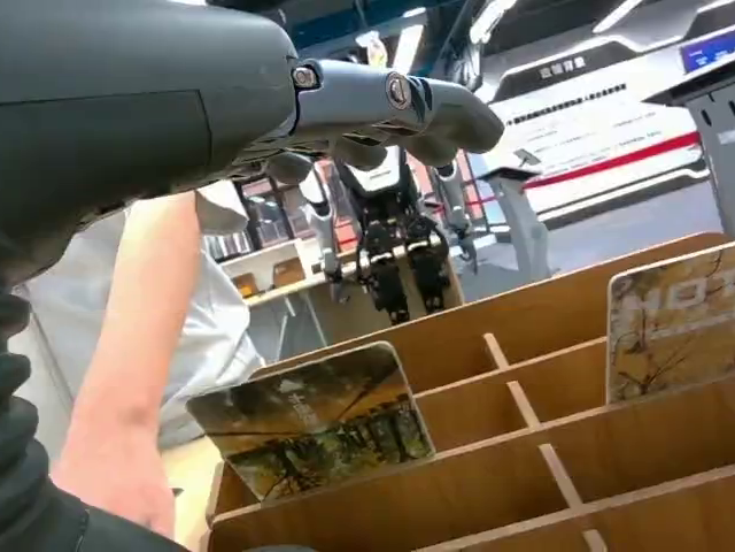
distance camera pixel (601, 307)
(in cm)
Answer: In camera coordinates, pixel (601, 307) has a depth of 14.5 centimeters.
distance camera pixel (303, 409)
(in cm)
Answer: In camera coordinates, pixel (303, 409) has a depth of 10.2 centimeters.
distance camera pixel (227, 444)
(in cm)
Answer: In camera coordinates, pixel (227, 444) has a depth of 10.6 centimeters.
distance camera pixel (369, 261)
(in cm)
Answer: In camera coordinates, pixel (369, 261) has a depth of 177.9 centimeters.
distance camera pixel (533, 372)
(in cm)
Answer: In camera coordinates, pixel (533, 372) has a depth of 12.6 centimeters.
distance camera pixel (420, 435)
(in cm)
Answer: In camera coordinates, pixel (420, 435) has a depth of 10.9 centimeters.
